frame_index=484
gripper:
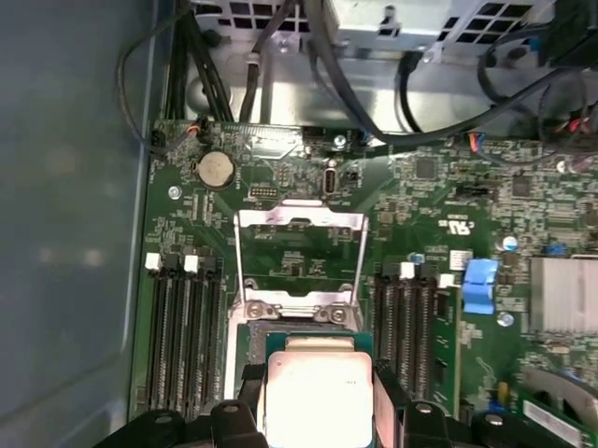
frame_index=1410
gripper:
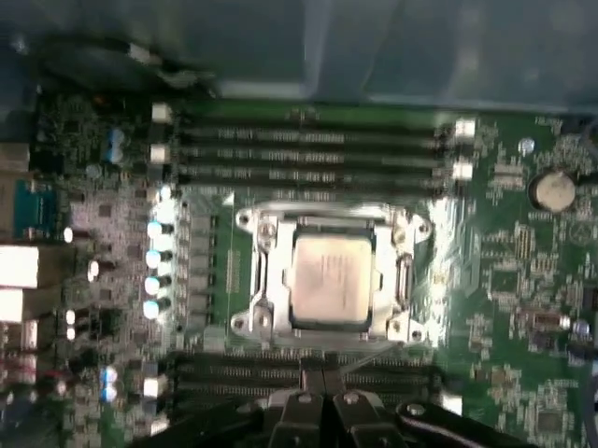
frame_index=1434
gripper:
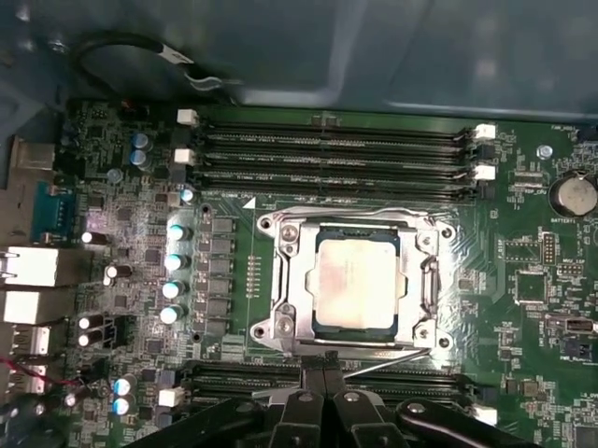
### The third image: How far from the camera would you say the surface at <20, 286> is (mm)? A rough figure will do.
about 165 mm

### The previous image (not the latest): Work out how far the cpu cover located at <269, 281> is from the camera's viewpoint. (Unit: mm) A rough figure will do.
about 190 mm

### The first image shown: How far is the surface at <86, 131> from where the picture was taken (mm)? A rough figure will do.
about 153 mm

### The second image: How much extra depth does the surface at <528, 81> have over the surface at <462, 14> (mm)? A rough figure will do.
about 47 mm

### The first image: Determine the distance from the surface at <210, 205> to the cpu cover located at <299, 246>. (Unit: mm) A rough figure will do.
about 57 mm

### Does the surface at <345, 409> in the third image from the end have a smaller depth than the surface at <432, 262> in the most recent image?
yes

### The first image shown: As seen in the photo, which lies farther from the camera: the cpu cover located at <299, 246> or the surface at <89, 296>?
the cpu cover located at <299, 246>

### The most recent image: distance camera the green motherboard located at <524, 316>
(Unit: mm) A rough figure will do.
about 190 mm

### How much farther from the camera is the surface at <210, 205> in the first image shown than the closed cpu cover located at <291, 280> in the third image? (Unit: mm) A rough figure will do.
29 mm

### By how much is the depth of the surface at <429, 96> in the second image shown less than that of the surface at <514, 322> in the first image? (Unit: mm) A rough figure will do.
30 mm

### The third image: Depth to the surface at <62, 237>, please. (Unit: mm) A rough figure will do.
about 189 mm

